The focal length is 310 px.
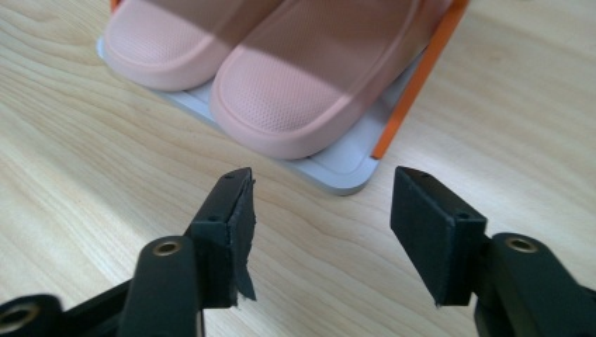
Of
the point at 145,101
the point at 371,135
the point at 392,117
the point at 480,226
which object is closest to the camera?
the point at 480,226

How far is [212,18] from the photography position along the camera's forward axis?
0.218m

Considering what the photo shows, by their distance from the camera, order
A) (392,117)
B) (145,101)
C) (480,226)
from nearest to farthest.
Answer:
(480,226)
(392,117)
(145,101)

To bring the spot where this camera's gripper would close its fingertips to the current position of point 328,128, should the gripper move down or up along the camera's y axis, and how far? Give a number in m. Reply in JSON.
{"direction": "up", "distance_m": 0.030}

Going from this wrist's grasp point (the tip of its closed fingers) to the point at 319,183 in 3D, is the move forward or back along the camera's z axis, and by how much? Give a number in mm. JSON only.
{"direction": "forward", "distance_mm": 85}

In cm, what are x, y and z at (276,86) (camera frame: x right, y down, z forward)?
(-1.3, -5.1, 19.2)

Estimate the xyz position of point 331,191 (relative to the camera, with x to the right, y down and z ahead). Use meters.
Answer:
(0.022, 0.015, 0.198)

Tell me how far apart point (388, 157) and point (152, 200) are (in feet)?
0.536

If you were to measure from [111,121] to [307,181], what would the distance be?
15.6cm

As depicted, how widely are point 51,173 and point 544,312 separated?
273 mm

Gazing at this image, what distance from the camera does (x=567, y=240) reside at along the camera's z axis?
0.186m

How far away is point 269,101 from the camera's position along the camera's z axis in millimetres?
188

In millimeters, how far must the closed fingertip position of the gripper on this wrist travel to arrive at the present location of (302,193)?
92

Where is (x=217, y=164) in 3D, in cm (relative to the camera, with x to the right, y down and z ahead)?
(-5.6, -0.2, 21.4)

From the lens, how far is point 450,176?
205 millimetres

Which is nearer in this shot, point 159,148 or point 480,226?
point 480,226

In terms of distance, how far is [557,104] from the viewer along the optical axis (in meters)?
0.223

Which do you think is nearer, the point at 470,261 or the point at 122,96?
the point at 470,261

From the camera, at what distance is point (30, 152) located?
223 millimetres

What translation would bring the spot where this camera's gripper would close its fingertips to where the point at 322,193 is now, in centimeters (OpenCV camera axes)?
(0.8, 1.0, 9.1)

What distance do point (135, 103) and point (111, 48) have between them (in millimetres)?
41

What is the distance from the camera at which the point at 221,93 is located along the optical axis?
7.72 inches

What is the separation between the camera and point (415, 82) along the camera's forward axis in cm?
17.3

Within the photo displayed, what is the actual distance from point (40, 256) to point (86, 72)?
147 millimetres

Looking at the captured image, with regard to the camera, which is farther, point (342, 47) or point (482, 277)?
point (342, 47)

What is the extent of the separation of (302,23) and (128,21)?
129 mm

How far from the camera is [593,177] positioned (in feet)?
0.659
